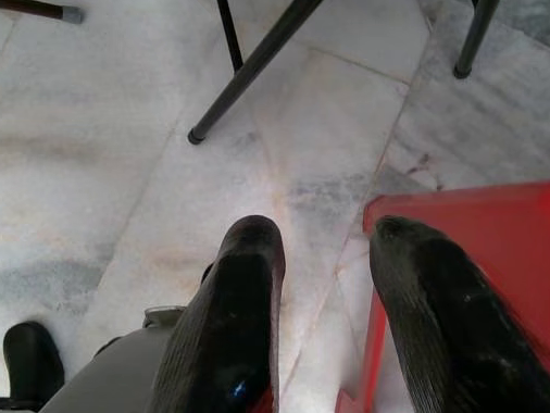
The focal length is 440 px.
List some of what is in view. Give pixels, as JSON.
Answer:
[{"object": "red plastic stool", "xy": [508, 272]}]

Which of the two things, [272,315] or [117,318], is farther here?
[117,318]

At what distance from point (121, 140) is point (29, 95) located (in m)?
0.163

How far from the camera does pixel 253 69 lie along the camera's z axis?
0.476m

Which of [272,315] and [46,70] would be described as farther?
[46,70]

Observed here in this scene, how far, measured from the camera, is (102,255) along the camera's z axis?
652mm

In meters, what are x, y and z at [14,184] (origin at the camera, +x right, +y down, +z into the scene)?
(-0.393, -0.034, 0.666)

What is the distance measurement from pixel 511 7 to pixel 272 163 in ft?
1.476

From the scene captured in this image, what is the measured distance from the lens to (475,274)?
0.223ft

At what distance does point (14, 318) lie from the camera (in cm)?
64.7

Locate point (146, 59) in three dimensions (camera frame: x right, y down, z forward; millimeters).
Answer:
(-198, -227, 678)

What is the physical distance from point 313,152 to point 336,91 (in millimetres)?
101

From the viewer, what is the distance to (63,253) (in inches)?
25.74

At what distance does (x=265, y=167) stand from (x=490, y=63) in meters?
0.384

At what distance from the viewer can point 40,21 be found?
0.692m

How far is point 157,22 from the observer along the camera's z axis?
2.243 ft

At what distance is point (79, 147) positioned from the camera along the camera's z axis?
0.668 metres
